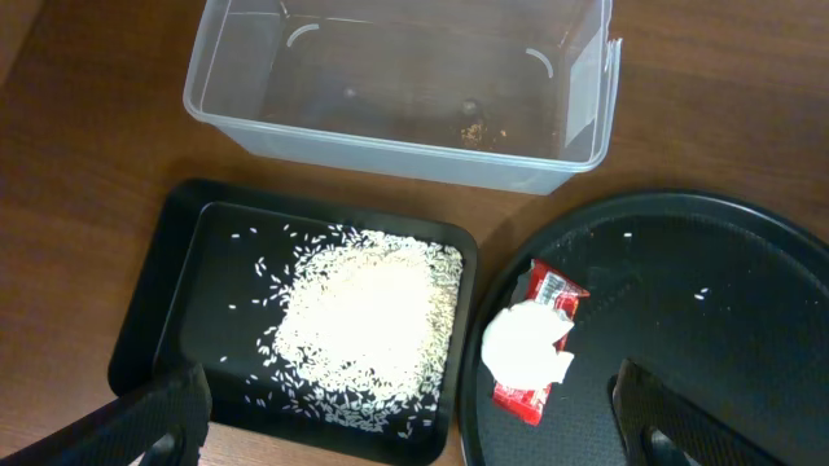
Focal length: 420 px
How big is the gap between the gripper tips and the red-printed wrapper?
0.278 meters from the fingertips.

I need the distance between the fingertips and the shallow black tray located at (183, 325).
Around 0.349 meters, I'd say.

